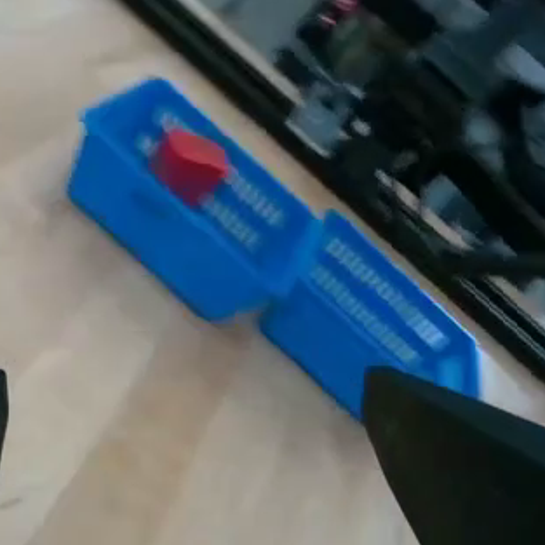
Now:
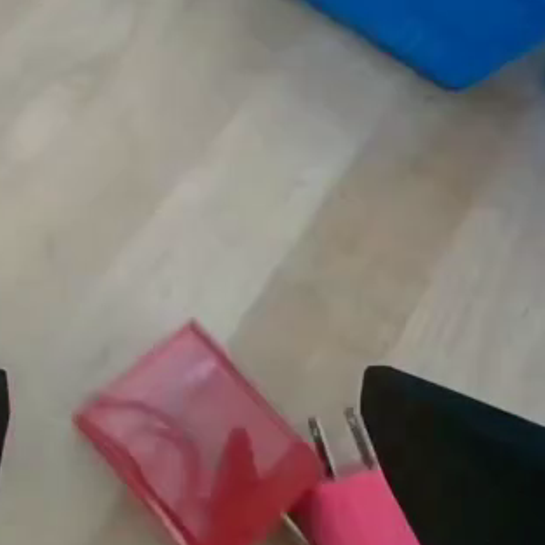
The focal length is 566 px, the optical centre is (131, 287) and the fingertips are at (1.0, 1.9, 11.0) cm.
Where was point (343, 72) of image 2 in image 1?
[143, 297]
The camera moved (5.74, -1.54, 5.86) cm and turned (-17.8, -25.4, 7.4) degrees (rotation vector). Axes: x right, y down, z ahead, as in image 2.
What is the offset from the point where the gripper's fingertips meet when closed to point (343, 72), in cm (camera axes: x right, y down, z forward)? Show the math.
Same point in image 1: (143, 297)
Lens distortion: small
Without the rotation = (143, 297) rotated by (17.8, 25.4, -7.4) degrees = (412, 83)
Disparity in x = 412 - 343 = 69 px
Pixels from centre = 412 - 131 = 281 px
Depth = (focal length × move right - pixels from centre × move ahead) / disparity = (566 × 5.74 - 281 × 5.86) / 69 = (3248.84 - 1646.66) / 69 = 1602.18 / 69 = 23.2 cm
Right of the camera = (x - centre x) × depth / focal length = (343 - 131) × 23.2 / 566 = 8.7 cm
Down from the camera = (y - centre y) × depth / focal length = (72 - 287) × 23.2 / 566 = -8.8 cm
From the fingertips = (right, down, depth) - fingertips = (8.7, -8.8, 23.2) - (1.0, 1.9, 11.0) = (7.7, -10.7, 12.2) cm
Between the fingers? no
